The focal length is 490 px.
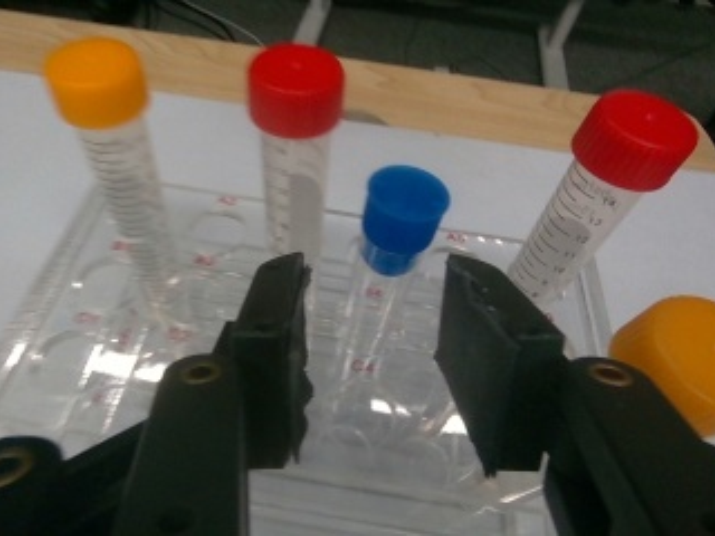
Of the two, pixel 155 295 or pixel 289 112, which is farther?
pixel 155 295

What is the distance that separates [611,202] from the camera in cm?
11.0

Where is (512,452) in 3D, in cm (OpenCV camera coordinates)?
(2.3, 2.8, 7.5)

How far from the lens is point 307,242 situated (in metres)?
0.137

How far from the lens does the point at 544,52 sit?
1.511 m

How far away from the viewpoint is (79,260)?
0.130 m

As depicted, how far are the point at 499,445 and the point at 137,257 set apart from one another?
0.353 feet

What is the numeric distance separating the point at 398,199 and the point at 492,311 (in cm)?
3.1

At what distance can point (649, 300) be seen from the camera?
0.241m

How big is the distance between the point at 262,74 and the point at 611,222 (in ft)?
0.278

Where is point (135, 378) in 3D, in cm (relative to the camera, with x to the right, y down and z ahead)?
(-5.5, 2.7, 11.6)

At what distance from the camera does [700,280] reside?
253mm

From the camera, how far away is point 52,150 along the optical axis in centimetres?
24.8

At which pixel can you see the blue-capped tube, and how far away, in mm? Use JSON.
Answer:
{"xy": [396, 262], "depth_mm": 102}

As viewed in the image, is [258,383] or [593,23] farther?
[593,23]

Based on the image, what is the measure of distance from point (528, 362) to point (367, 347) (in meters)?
0.064

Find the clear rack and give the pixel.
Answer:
(77, 324)

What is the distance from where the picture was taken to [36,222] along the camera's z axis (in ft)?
0.724

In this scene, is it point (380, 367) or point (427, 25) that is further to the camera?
point (427, 25)
